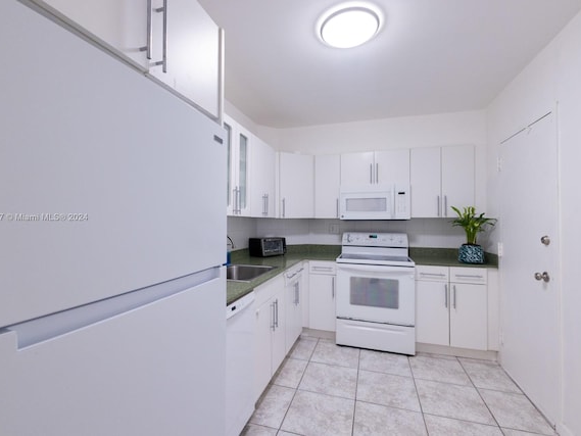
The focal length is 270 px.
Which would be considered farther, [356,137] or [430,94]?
[356,137]

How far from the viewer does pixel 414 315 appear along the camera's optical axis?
8.23 ft

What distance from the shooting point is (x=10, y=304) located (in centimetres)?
41

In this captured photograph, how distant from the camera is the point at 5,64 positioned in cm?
41

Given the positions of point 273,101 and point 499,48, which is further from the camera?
point 273,101

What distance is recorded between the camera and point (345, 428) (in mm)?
1622

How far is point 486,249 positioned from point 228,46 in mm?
2945

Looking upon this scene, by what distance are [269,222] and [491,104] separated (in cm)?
263

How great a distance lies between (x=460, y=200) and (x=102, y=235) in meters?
3.03

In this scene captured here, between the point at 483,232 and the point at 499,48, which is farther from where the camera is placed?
the point at 483,232

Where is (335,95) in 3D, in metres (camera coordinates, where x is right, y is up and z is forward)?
(0.41, 1.14, 2.49)

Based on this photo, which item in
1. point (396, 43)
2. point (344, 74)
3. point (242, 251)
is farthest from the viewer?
point (242, 251)

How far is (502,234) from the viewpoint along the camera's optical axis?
7.69 ft

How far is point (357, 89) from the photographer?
2.37m

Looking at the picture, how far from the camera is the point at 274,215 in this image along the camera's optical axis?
9.62 feet

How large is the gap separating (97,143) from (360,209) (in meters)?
2.61

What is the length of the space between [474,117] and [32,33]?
3.45m

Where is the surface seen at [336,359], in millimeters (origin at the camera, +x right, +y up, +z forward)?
(411, -1280, 2420)

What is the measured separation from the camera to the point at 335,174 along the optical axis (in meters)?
3.07

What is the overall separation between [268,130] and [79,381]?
3216 mm

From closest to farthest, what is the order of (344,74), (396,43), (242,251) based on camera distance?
(396,43)
(344,74)
(242,251)

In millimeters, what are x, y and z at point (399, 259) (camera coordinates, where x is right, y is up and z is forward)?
(1096, -422, 2719)

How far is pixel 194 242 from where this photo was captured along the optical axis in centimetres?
87
